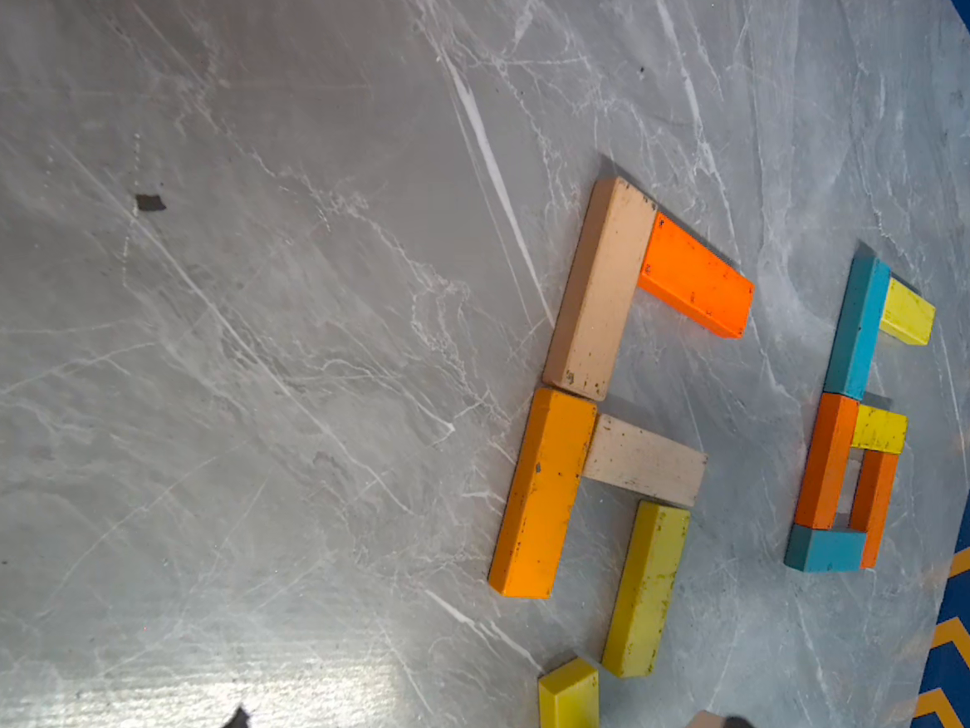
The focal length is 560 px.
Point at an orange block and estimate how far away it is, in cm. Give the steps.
Position in the image: (698, 285)
Endpoints: (677, 309), (713, 253)
Size in pixels = √((713 - 677)² + (309 - 253)²) = 67 px
Actual size ≈ 3.4 cm
Distance from the camera = focal length · actual size / size in pixels = 560 · 3.4 / 67 = 28.4 cm
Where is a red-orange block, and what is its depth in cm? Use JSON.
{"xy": [869, 510], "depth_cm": 44.4}
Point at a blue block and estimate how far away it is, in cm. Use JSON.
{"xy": [869, 274], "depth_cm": 38.3}
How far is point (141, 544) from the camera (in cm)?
17.5
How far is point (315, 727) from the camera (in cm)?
21.8
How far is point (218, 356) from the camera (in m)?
0.179
